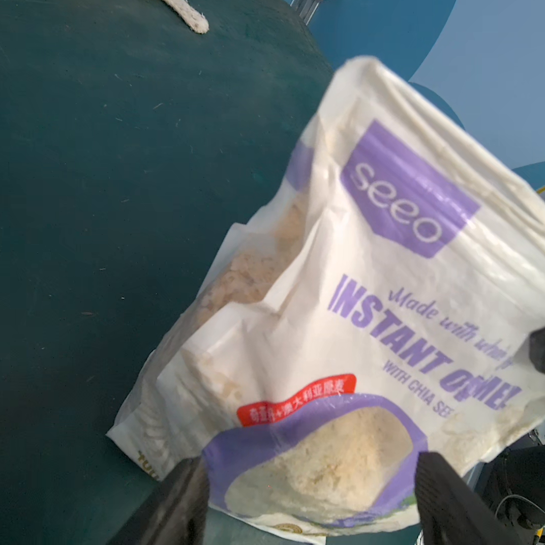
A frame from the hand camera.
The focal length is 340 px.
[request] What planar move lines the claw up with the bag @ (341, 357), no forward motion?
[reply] right by 0.8 centimetres and up by 1.9 centimetres
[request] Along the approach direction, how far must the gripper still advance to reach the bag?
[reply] approx. 1.6 centimetres
